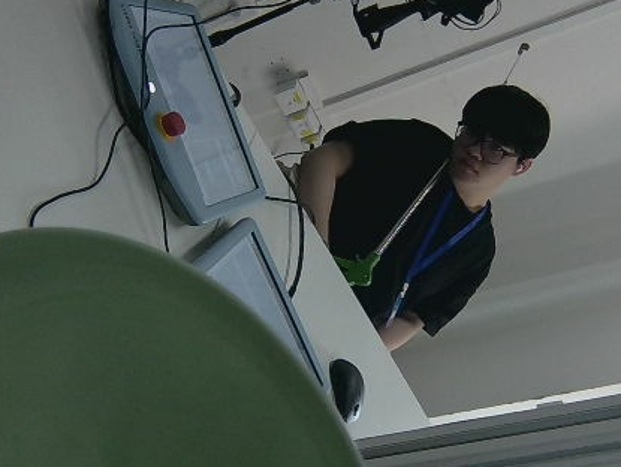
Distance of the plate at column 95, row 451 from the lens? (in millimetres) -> 212
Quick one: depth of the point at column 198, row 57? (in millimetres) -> 987
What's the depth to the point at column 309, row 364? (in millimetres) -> 1029
